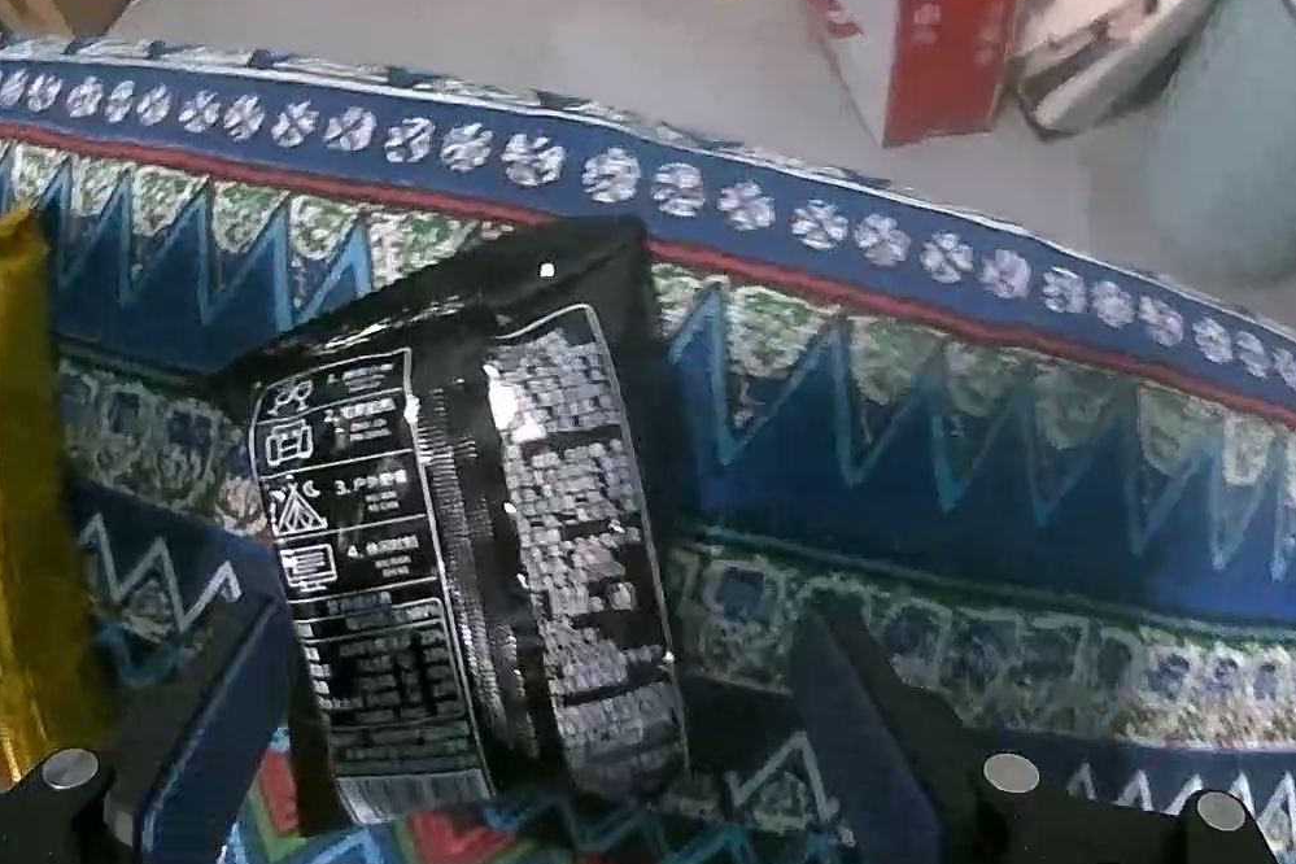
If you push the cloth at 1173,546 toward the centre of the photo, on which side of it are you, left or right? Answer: right
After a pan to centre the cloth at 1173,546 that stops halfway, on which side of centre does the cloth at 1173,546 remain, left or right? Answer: right
